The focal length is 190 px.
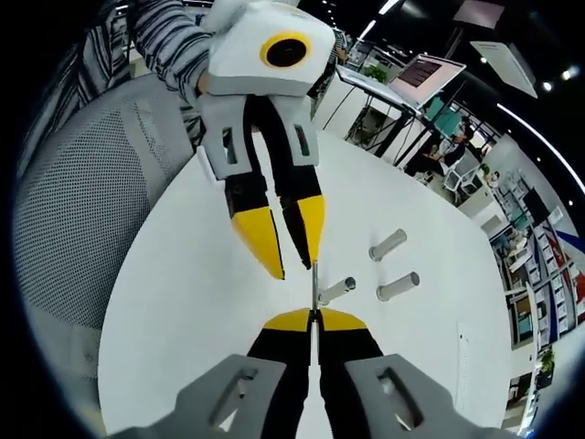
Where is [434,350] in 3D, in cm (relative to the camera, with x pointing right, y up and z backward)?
(22.5, -21.9, -22.2)

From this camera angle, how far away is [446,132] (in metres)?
1.174

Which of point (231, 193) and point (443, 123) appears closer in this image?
point (231, 193)

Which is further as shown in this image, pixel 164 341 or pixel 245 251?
pixel 245 251

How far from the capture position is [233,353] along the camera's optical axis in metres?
0.150

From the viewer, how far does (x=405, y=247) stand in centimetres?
33.0

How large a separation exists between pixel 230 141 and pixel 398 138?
209.7 centimetres

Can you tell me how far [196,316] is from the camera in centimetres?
15.6

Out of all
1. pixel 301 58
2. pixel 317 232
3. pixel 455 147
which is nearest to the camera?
pixel 301 58

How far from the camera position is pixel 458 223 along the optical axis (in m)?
0.525

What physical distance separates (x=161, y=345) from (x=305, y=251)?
0.575 feet

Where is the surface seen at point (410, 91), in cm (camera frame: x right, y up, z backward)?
(34.7, 43.3, -45.0)

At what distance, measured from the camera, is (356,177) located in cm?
39.4

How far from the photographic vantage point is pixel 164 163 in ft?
0.738

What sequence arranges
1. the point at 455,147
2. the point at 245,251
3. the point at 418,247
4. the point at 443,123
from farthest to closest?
the point at 455,147 > the point at 443,123 > the point at 418,247 > the point at 245,251

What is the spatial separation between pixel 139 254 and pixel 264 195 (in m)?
0.182

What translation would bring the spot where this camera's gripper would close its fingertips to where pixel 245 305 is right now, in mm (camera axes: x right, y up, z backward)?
(-66, -24, -58)

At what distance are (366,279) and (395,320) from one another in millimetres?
80

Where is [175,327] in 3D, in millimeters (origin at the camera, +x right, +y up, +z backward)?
(-128, -104, -140)

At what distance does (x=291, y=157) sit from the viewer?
122 mm

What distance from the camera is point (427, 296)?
283mm

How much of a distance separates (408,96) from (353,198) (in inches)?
17.68

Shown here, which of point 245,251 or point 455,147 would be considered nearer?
point 245,251

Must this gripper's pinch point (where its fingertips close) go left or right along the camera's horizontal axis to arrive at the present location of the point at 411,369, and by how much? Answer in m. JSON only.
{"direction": "right", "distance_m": 0.032}

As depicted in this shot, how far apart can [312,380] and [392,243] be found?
20.3cm

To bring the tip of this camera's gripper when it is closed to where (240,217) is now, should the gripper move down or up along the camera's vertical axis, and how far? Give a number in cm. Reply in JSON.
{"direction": "up", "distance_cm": 6.5}

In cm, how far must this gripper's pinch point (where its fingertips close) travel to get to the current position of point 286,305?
8.3
